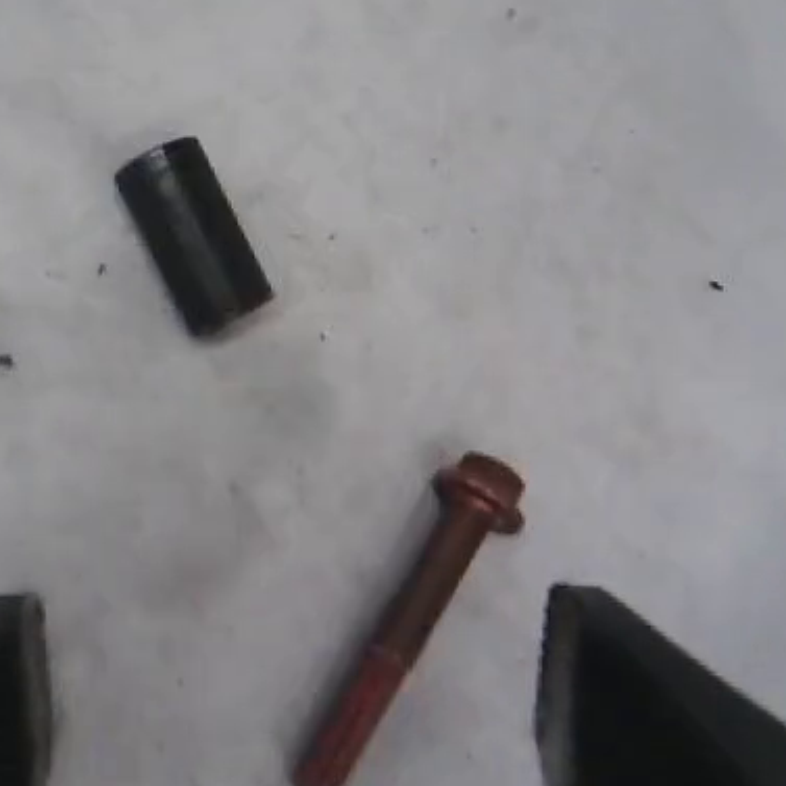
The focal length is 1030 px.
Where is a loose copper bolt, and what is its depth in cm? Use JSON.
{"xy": [413, 624], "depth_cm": 20.1}
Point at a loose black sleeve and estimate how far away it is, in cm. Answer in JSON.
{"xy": [194, 236], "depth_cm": 18.9}
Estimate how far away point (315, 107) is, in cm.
21.9
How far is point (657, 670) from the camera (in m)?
0.095
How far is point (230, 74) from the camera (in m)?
0.210
